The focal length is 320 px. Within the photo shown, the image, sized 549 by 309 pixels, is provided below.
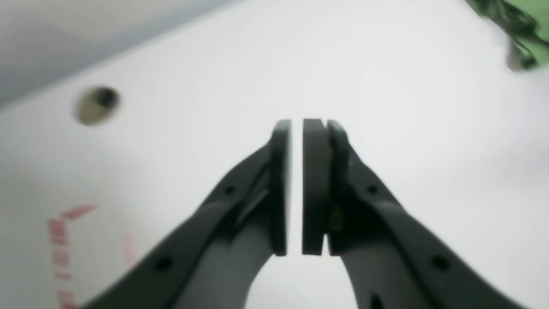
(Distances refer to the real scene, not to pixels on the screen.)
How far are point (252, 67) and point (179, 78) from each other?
0.11m

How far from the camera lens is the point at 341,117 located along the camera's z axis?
0.39 m

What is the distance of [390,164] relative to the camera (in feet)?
1.16

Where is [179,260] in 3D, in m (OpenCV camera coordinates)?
(-0.019, 0.021, 0.065)

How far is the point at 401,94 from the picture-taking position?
38.1 cm

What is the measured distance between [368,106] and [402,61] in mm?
80

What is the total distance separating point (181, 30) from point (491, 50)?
1.454 ft

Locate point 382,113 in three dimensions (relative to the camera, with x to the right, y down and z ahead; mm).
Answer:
(133, -50, 378)

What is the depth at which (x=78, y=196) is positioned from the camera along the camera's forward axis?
0.43m

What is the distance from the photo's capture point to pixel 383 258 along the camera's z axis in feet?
0.24

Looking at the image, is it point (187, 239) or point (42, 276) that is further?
point (42, 276)

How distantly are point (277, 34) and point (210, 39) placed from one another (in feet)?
0.34

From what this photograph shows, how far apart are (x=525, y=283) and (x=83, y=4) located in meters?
0.65

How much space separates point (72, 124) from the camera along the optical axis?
484 millimetres

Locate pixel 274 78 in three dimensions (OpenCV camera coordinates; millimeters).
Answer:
(1, -104, 434)

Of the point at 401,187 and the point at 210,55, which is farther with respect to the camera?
the point at 210,55

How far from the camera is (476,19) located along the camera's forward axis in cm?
39.4

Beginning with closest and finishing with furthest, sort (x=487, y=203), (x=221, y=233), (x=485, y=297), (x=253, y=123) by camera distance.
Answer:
1. (x=485, y=297)
2. (x=221, y=233)
3. (x=487, y=203)
4. (x=253, y=123)

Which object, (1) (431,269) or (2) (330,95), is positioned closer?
(1) (431,269)

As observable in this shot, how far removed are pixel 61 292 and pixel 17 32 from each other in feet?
1.22

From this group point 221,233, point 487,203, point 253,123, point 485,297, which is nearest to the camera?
point 485,297

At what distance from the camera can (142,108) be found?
466 mm

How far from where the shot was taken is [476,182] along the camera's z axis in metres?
0.32
